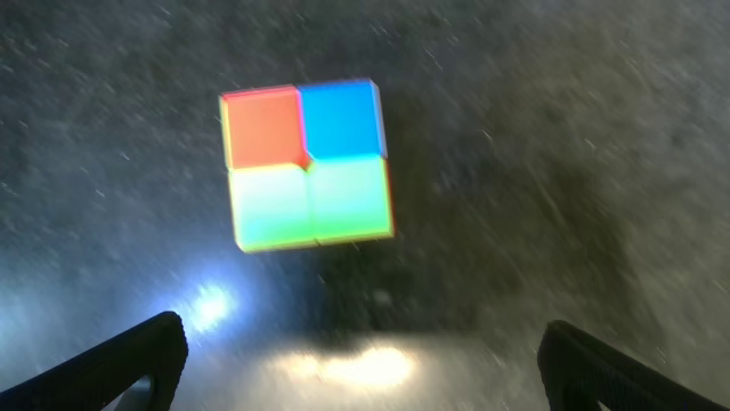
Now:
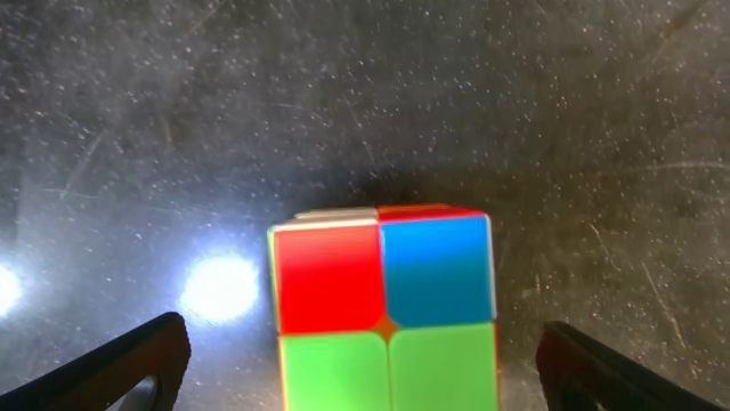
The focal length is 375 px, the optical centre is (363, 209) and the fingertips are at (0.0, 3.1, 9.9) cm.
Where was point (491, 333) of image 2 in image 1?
[381, 165]
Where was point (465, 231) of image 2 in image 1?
[359, 95]
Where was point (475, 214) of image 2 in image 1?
[365, 83]
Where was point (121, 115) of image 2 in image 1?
[112, 64]
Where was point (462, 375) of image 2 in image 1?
[360, 192]
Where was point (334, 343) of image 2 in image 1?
[268, 171]
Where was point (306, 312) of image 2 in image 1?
[248, 151]
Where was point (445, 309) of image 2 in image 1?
[346, 146]
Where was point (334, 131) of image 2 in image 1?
[281, 69]
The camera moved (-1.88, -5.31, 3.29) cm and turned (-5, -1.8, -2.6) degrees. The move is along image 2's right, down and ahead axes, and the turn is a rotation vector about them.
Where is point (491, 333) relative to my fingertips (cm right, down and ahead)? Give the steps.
Match in image 1: (381, 165)
Lens distortion: small
Without the rotation = (381, 165) rotated by (5, 1.8, 2.6) degrees = (396, 132)
Shift in y = 132 − 333 = -201 px
Pixels from centre = 132 − 209 = -77 px
Depth = (focal length × move down − pixels from centre × move ahead) ÷ shift = (375 × (-5.31) − (-77) × 3.29) ÷ (-201) = (-1991.25 − (-253.33)) ÷ (-201) = -1737.92 ÷ (-201) = 8.6 cm
Right of the camera = (x − centre x) × depth ÷ focal length = (491 − 363) × 8.6 ÷ 375 = 2.9 cm
Down from the camera = (y − centre y) × depth ÷ focal length = (333 − 209) × 8.6 ÷ 375 = 2.8 cm
Offset = (right, down, depth) − fingertips = (2.9, 2.8, 8.6) − (0.0, 3.1, 9.9) = (2.9, -0.3, -1.3) cm
Is that point where the fingertips would close? maybe
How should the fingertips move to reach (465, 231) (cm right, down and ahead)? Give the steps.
Match in image 1: (359, 95)
Lens distortion: small
Without the rotation = (359, 95) rotated by (5, 1.8, 2.6) degrees = (377, 58)
Shift in y = 58 − 231 = -173 px
Pixels from centre = 58 − 209 = -151 px
Depth = (focal length × move down − pixels from centre × move ahead) ÷ shift = (375 × (-5.31) − (-151) × 3.29) ÷ (-173) = (-1991.25 − (-496.79)) ÷ (-173) = -1494.46 ÷ (-173) = 8.6 cm
Right of the camera = (x − centre x) × depth ÷ focal length = (465 − 363) × 8.6 ÷ 375 = 2.3 cm
Down from the camera = (y − centre y) × depth ÷ focal length = (231 − 209) × 8.6 ÷ 375 = 0.5 cm
Offset = (right, down, depth) − fingertips = (2.3, 0.5, 8.6) − (0.0, 3.1, 9.9) = (2.3, -2.6, -1.3) cm
Is that point where the fingertips would close? no
